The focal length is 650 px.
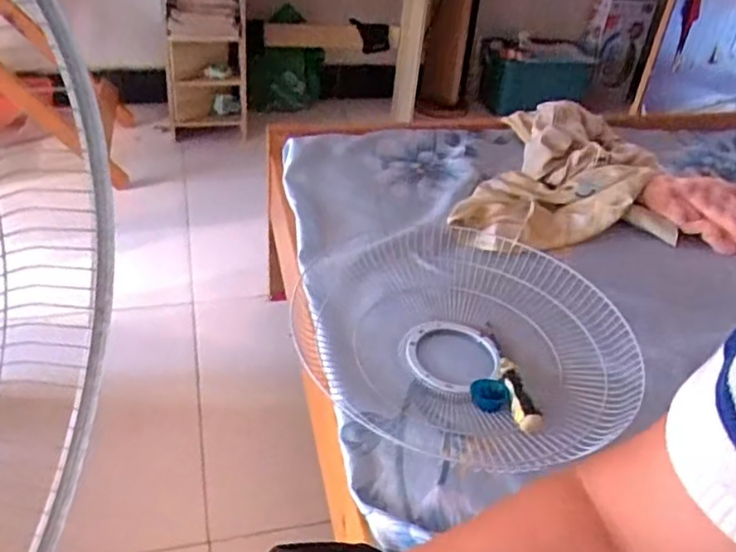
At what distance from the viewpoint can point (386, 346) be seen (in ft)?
2.78

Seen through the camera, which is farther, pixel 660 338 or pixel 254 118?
pixel 254 118

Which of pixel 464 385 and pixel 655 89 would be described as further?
pixel 655 89

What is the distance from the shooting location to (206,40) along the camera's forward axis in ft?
5.84

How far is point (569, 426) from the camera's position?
0.75 metres

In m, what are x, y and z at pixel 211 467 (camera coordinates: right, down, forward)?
(-0.273, 0.334, 1.126)

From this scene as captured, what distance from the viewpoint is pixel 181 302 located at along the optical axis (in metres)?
1.42

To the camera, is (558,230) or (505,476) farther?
(558,230)

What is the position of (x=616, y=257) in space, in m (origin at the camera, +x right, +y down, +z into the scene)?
(0.396, -0.030, 1.053)

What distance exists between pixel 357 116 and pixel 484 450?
178.7 cm

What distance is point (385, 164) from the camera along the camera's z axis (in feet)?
4.00

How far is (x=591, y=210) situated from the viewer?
1092 mm

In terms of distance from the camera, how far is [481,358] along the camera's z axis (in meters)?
0.84

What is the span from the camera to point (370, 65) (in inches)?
87.53

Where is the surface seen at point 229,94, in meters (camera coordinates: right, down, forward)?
(-0.423, -0.551, 1.968)

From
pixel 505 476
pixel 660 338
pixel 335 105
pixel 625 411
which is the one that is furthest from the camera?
pixel 335 105

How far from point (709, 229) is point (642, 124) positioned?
1.334 feet

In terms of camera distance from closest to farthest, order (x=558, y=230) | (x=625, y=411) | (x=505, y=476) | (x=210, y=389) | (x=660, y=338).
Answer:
1. (x=505, y=476)
2. (x=625, y=411)
3. (x=660, y=338)
4. (x=558, y=230)
5. (x=210, y=389)

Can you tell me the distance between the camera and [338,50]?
209.9 cm

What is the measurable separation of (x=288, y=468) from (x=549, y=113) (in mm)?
843

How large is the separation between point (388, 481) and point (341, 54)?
5.617 feet

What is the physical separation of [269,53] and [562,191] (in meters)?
1.16

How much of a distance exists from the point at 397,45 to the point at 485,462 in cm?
175.0
